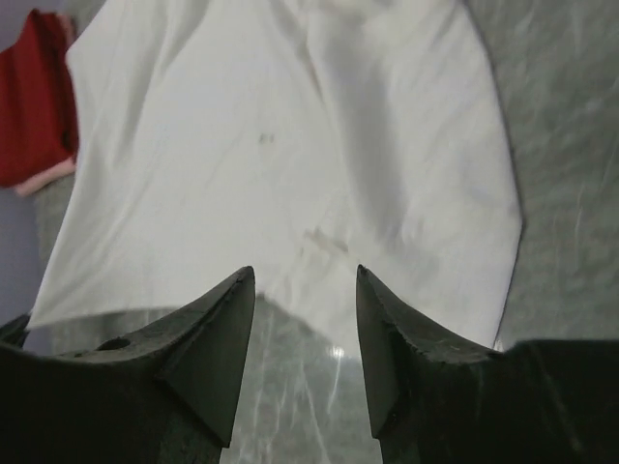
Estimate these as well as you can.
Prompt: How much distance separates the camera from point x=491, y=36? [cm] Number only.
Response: 23.9

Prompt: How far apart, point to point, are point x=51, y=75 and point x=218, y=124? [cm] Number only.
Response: 33.1

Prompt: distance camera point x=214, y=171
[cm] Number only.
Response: 39.7

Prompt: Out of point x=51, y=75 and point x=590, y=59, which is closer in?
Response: point x=590, y=59

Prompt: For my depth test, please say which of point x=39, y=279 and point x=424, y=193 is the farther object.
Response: point x=39, y=279

